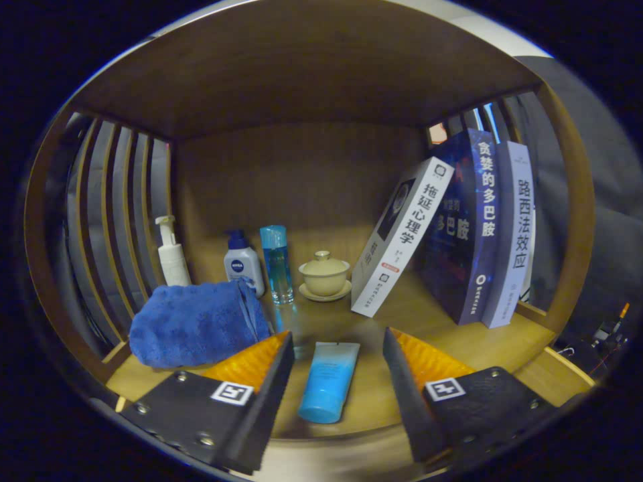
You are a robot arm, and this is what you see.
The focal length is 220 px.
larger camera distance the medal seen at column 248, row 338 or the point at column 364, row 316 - Can't see any medal.
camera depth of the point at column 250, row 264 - 35 centimetres.
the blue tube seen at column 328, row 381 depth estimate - 14 centimetres.
